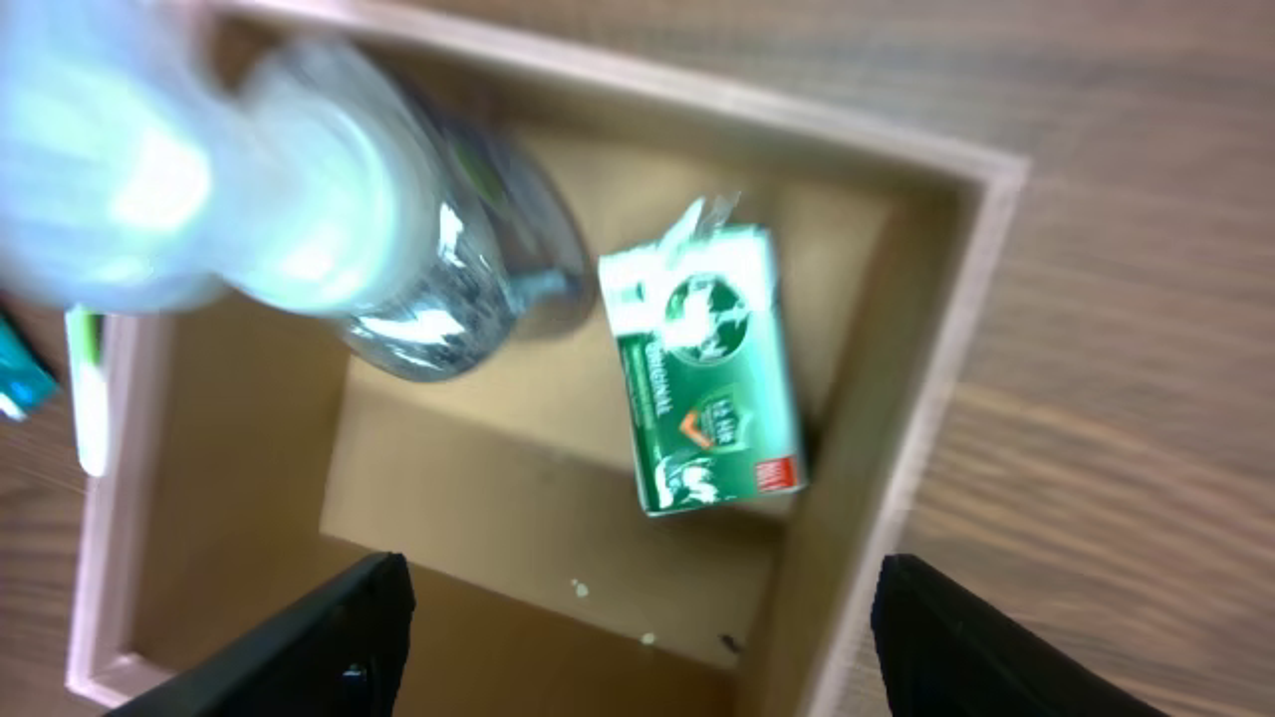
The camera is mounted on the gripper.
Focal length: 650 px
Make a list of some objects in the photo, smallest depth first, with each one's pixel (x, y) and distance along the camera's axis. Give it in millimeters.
1. clear plastic bottle: [329, 188]; 113 mm
2. teal packet: [694, 319]; 208 mm
3. cardboard box: [252, 459]; 214 mm
4. white and green tube: [84, 325]; 272 mm

